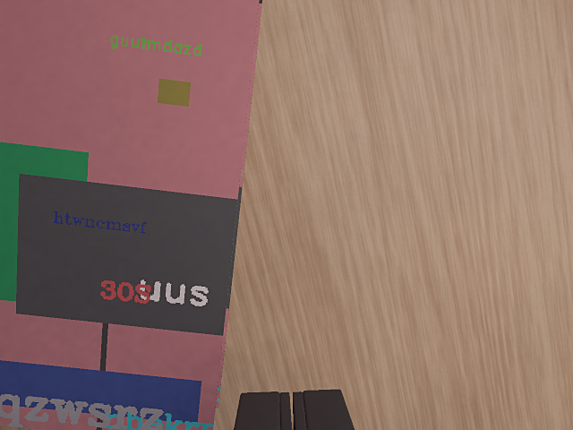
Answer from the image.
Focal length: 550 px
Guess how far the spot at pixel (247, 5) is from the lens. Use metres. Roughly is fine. 0.13 m
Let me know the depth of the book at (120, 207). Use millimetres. 143 mm
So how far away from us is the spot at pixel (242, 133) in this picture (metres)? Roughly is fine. 0.14 m
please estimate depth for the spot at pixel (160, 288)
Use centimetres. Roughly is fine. 15 cm
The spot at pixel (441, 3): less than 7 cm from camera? no
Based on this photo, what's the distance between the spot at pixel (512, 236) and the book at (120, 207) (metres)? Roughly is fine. 0.12 m
